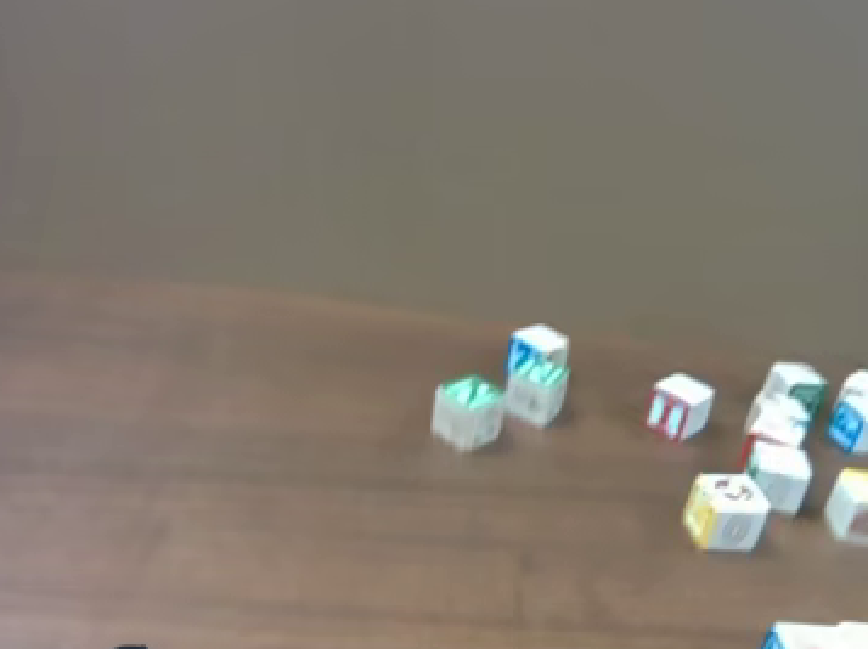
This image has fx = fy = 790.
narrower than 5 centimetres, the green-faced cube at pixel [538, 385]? yep
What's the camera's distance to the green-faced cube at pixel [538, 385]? 19.2 inches
